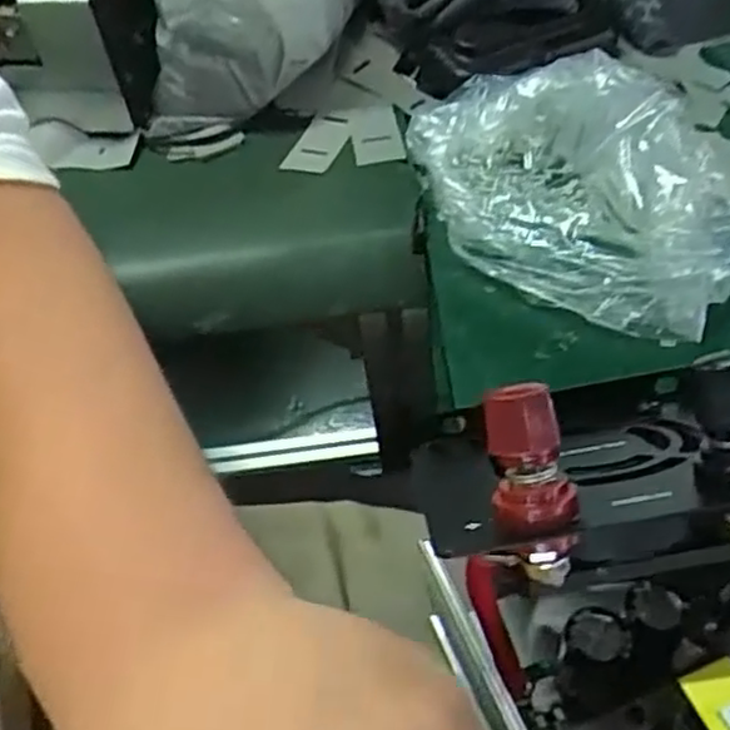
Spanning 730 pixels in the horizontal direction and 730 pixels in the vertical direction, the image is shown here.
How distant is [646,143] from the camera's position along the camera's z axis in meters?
0.378

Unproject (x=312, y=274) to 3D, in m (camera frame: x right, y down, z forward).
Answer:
(-0.025, -0.043, 0.397)

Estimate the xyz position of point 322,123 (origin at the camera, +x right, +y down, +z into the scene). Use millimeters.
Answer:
(-23, -129, 448)

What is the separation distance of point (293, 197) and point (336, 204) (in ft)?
0.075

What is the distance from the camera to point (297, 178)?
0.425 m

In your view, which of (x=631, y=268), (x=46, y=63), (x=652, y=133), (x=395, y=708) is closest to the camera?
(x=395, y=708)

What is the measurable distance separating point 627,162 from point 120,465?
27.3 cm

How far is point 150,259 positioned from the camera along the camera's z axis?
1.321 feet

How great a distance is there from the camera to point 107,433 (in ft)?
0.800

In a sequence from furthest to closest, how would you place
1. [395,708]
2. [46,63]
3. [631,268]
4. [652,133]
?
1. [46,63]
2. [652,133]
3. [631,268]
4. [395,708]

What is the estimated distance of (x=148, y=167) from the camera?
1.468 ft

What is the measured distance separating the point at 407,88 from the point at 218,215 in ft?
0.452

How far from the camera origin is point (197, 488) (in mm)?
237

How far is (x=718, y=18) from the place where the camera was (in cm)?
46.7

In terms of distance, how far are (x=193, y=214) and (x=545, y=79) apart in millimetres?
186

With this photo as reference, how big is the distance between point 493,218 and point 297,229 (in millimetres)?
95

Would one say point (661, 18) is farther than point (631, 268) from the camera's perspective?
Yes

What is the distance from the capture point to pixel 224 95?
0.448m

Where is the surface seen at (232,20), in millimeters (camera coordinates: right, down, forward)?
(-65, -168, 412)

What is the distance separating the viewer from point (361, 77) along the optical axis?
1.549 ft

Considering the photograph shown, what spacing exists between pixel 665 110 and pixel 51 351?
28.7 cm

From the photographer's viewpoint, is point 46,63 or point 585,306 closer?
point 585,306

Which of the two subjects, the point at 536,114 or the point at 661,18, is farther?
the point at 661,18
